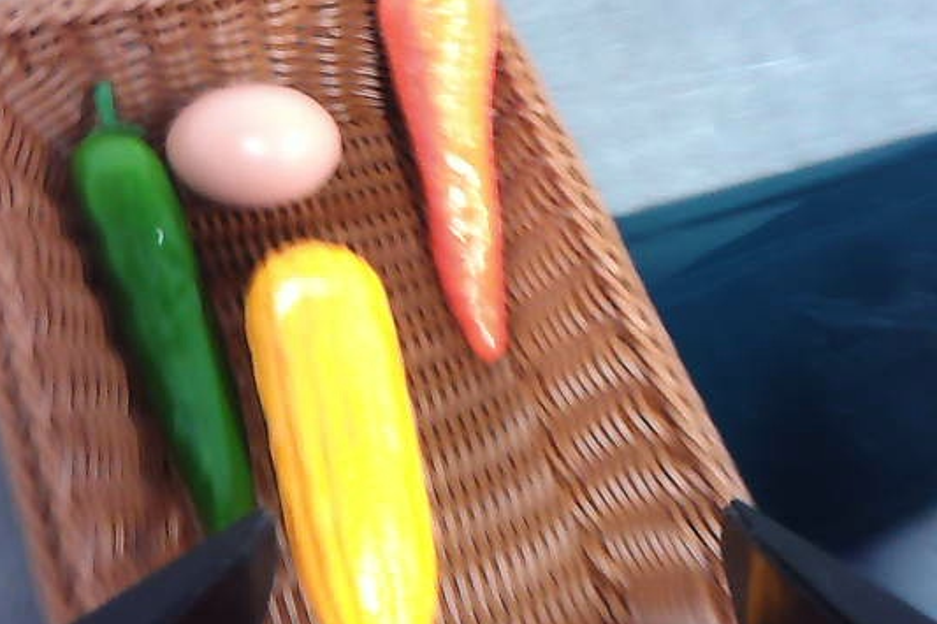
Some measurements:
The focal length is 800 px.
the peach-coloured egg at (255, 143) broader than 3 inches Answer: No.
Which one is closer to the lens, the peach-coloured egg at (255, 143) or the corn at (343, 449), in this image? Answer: The corn.
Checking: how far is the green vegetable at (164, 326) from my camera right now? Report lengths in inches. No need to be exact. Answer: 10 inches.
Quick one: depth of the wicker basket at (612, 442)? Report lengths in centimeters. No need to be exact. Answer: 28 centimeters.
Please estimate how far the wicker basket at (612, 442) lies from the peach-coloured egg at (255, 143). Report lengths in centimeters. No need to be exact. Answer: 16 centimeters.
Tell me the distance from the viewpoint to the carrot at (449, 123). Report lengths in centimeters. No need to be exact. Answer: 29 centimeters.
